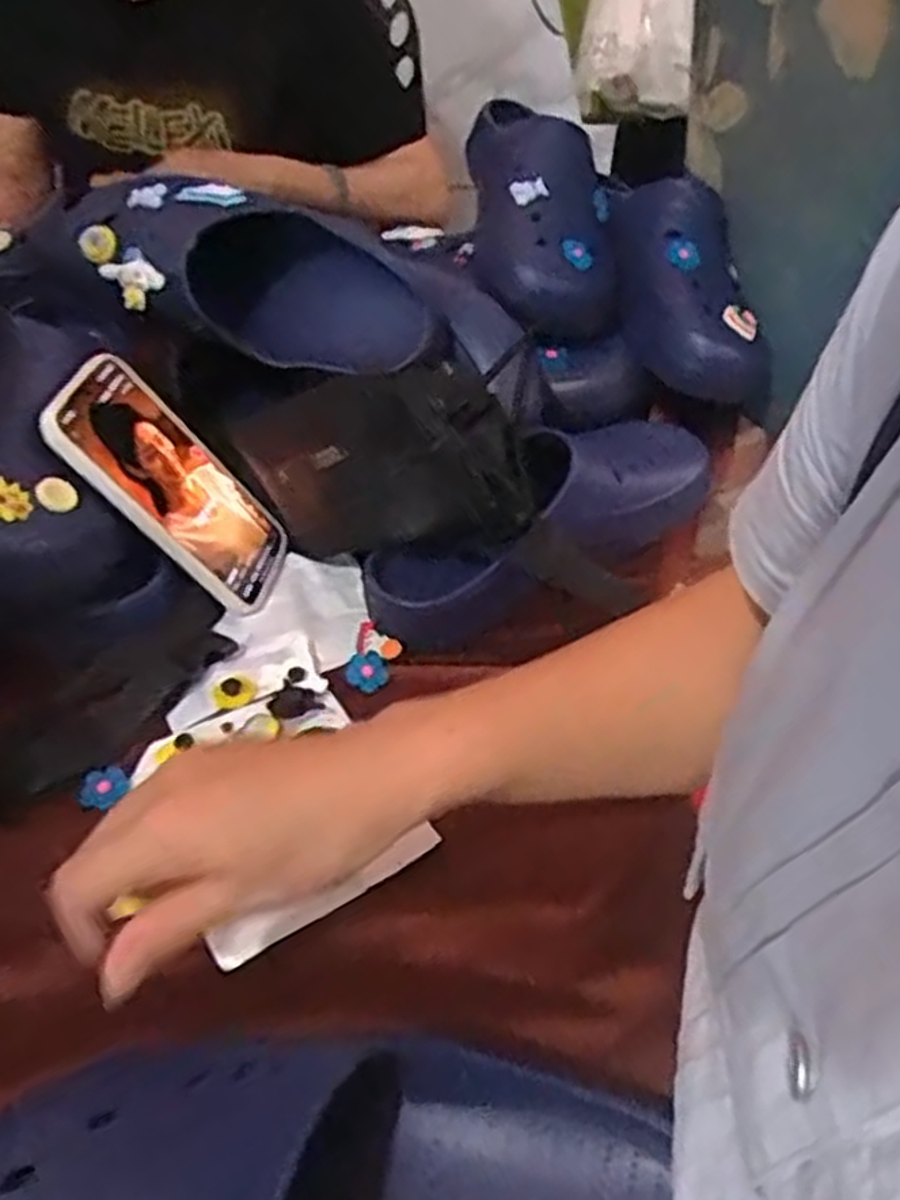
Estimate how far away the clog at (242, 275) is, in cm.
66.5
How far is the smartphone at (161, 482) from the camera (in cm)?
59.0
